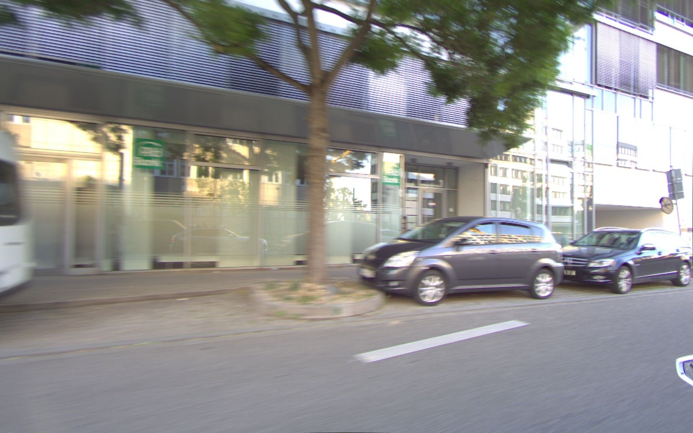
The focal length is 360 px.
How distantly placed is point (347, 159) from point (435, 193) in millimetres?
5924

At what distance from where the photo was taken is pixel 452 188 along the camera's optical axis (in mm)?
14630

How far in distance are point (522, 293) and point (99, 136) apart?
33.3 ft

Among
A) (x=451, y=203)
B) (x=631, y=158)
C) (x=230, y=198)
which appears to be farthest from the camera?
(x=631, y=158)

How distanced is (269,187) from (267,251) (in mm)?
1744

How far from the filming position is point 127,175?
8827mm

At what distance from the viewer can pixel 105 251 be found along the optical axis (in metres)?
8.45

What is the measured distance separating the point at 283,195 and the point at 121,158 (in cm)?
408

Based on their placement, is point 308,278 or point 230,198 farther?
point 230,198

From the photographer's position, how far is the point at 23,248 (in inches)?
200

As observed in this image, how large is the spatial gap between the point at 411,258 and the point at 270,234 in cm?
516

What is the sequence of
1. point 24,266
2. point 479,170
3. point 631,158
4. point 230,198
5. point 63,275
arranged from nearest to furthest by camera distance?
point 24,266 → point 63,275 → point 230,198 → point 479,170 → point 631,158

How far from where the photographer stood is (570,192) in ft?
48.1

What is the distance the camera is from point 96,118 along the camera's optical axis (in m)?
8.28

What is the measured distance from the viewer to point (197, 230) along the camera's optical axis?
9.18 meters

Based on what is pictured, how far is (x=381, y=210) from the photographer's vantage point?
11728 millimetres

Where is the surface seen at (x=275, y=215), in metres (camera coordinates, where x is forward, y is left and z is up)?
(10.14, 2.09, 0.08)

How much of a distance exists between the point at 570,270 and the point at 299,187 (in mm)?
10888

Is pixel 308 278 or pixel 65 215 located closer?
pixel 308 278

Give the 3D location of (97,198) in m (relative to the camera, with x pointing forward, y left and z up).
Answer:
(8.29, 5.86, 0.46)

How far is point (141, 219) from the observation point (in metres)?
8.71

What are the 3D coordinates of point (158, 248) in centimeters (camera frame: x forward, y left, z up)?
(881, 473, -69)

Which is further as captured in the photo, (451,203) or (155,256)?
(451,203)
